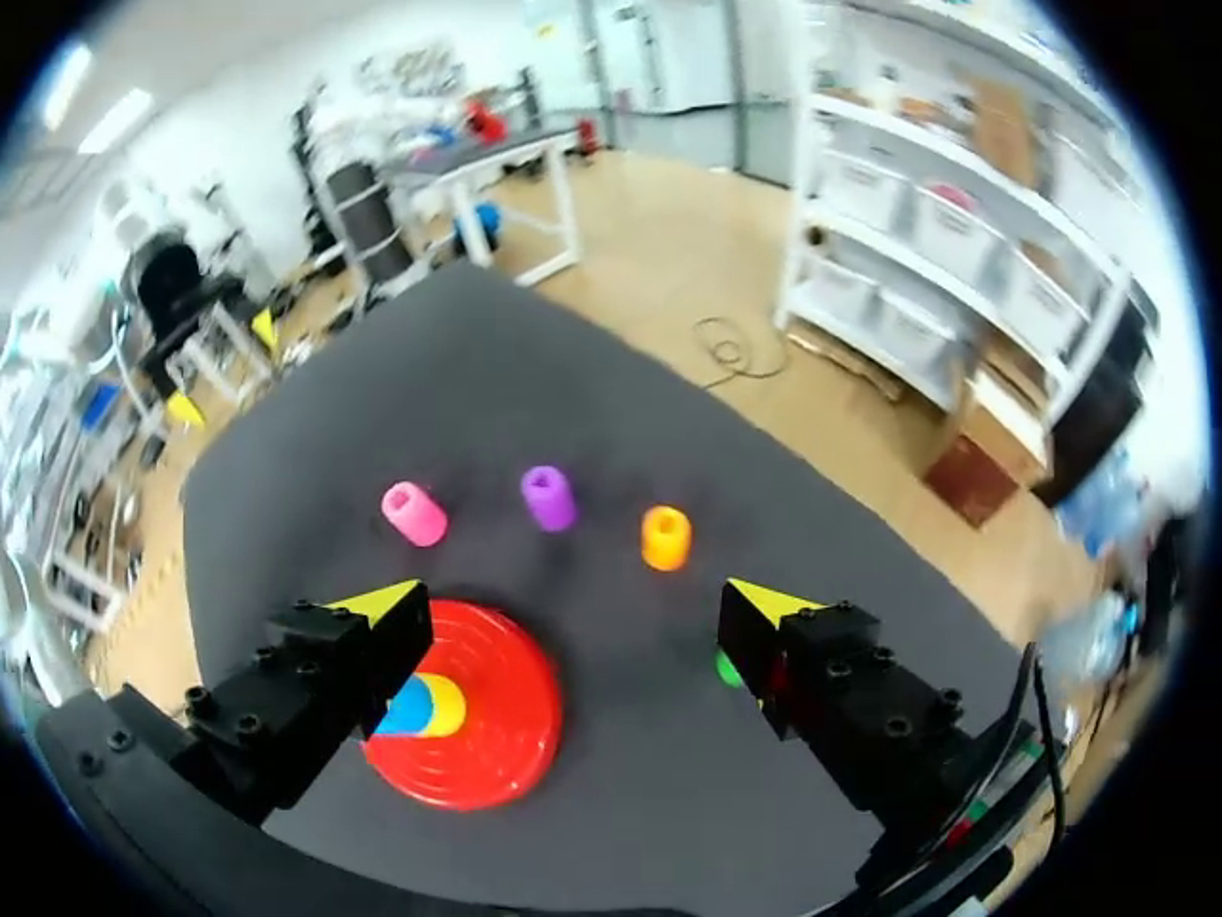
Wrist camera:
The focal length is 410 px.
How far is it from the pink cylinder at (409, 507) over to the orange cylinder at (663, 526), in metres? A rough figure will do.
0.20 m
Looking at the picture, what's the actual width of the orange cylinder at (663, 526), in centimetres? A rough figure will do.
3 cm
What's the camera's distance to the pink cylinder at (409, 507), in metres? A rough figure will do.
0.30 m
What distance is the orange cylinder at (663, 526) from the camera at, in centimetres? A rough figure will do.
28 cm
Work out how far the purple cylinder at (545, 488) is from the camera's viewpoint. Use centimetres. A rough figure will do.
30 cm
